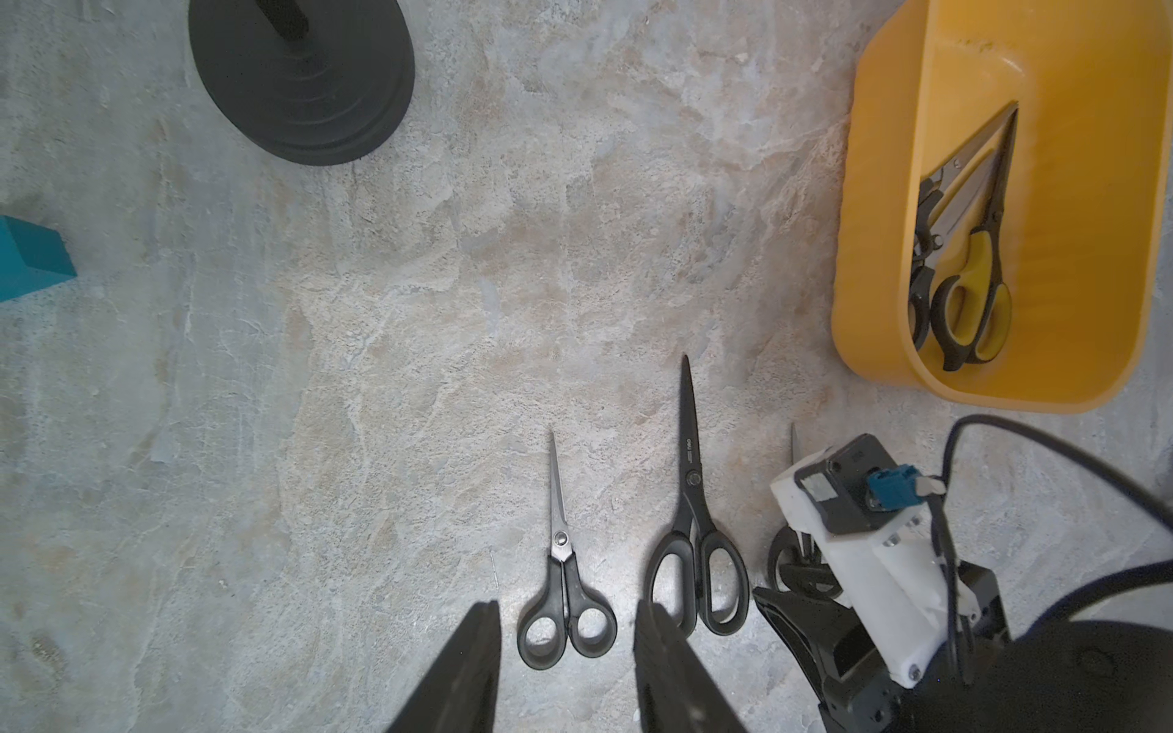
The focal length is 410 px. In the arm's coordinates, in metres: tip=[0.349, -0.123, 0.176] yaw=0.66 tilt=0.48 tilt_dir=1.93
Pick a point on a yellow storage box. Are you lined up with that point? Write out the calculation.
Yellow storage box: at (869, 253)
Going straight down, the gripper lands at: (537, 459)
Offset right in the image ≈ 0.192 m
Offset up in the image ≈ 0.115 m
Image right, in the arm's axes = (cos(yaw), sin(yaw)) = (cos(0.66), sin(0.66)) = (0.790, 0.613)
Image up, in the arm's axes = (-sin(yaw), cos(yaw)) = (-0.613, 0.790)
Move = offset right × image right + offset up × image up = 0.192 × (0.790, 0.613) + 0.115 × (-0.613, 0.790) = (0.081, 0.209) m
Target = tip + move = (0.349, -0.123) + (0.081, 0.209) = (0.430, 0.086) m
Distance to move = √(0.081² + 0.209²) = 0.224 m
Lined up (within 0.02 m)? 0.224 ≥ 0.02, so no
